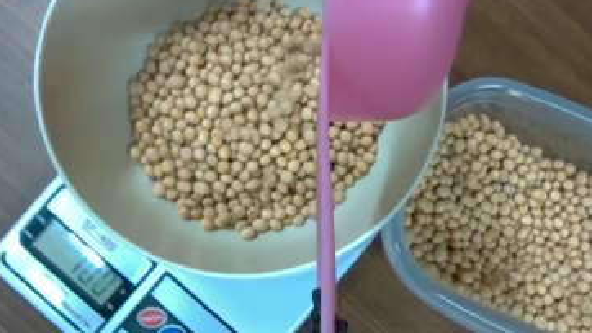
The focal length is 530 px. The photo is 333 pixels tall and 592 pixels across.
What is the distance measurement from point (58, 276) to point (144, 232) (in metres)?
0.090

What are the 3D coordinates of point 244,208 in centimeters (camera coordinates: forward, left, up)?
(26.6, 2.5, -2.1)

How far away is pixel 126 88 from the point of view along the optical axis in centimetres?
27.4

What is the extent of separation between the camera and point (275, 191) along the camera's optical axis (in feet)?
0.871

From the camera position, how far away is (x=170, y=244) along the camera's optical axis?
23.4cm

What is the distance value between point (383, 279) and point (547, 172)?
0.360ft

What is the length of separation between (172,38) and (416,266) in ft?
0.553

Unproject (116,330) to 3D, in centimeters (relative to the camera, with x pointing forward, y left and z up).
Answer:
(28.3, 9.5, -8.8)

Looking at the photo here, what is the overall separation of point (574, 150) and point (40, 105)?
0.252 metres

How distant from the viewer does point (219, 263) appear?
220 mm

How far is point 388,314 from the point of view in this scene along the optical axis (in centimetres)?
30.3

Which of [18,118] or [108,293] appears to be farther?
[18,118]

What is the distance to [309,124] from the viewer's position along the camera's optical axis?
0.265 meters

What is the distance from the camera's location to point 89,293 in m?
0.286

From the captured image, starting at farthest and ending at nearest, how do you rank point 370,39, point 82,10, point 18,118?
point 18,118 → point 82,10 → point 370,39

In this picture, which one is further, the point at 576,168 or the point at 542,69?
the point at 542,69

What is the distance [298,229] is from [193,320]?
7.7 centimetres

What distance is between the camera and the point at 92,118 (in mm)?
247

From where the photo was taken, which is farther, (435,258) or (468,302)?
(435,258)

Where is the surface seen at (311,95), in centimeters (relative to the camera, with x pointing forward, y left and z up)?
(26.3, -0.8, 3.5)

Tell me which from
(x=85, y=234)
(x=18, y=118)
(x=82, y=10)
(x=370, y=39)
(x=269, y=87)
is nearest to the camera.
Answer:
(x=370, y=39)

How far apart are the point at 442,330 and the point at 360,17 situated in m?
0.235

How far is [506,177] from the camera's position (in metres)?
0.282
